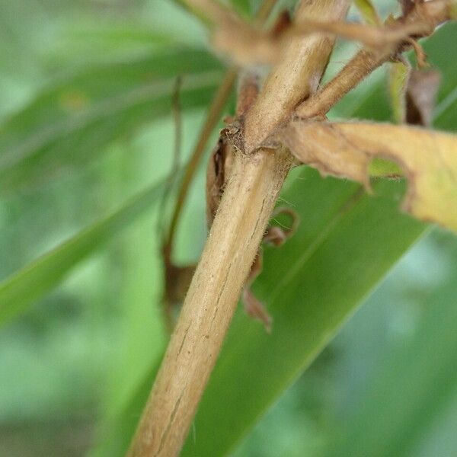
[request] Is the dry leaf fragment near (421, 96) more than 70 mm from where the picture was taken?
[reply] yes
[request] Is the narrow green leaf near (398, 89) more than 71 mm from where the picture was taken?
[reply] yes
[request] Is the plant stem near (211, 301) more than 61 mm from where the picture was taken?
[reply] yes
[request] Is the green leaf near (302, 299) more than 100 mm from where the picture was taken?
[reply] yes
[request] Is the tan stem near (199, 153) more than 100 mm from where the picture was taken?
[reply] yes
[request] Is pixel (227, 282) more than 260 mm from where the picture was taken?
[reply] no
